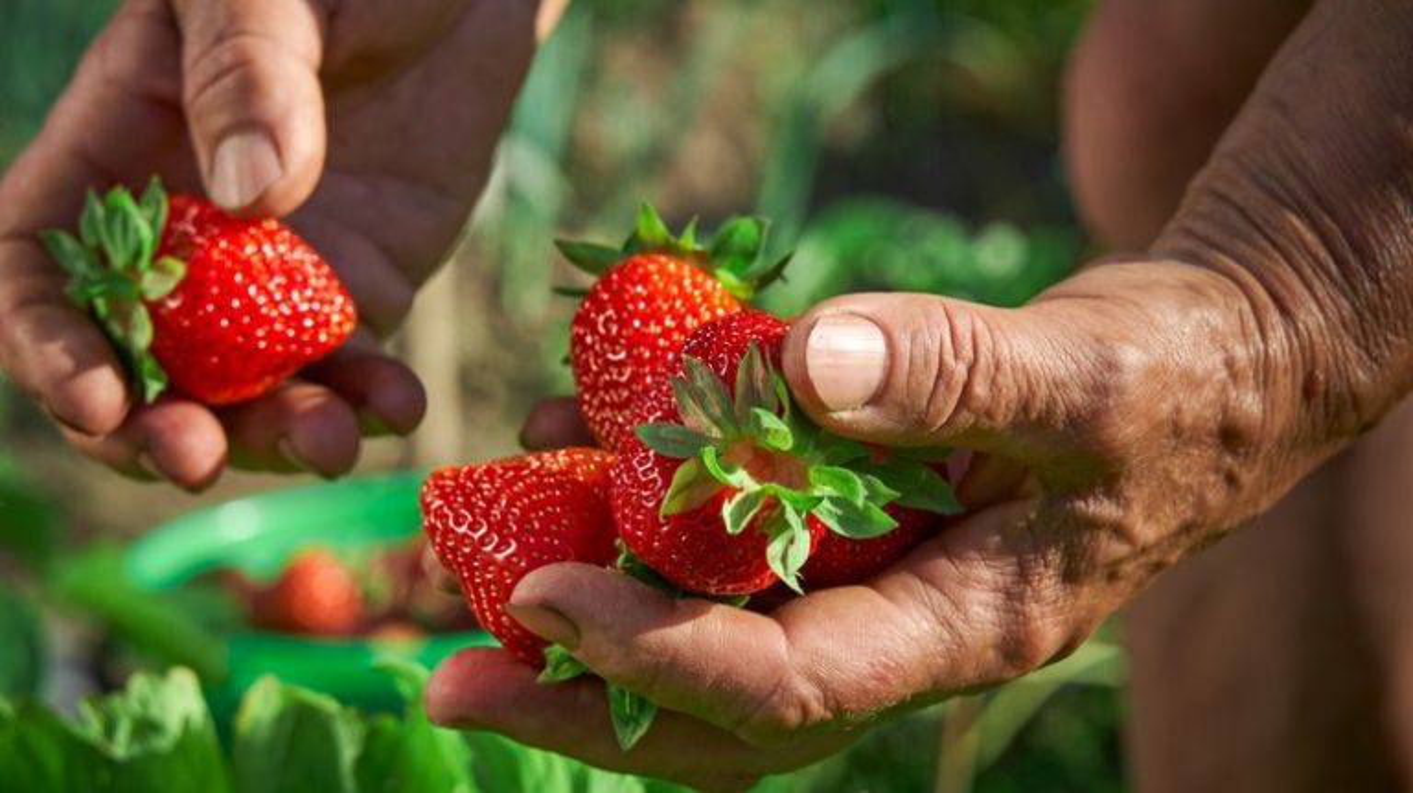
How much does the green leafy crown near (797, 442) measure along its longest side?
Estimated 2 inches.
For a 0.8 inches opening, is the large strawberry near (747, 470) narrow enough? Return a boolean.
False
